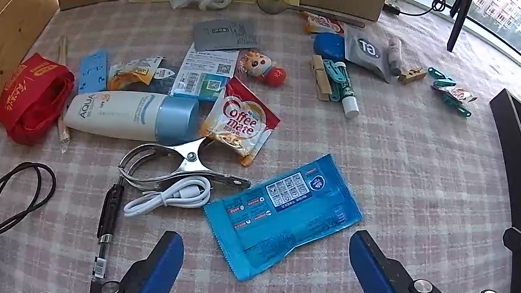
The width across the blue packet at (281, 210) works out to 6.0 cm.
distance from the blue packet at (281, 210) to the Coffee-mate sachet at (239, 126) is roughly 8.0 cm
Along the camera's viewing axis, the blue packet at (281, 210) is 21.1 cm out.
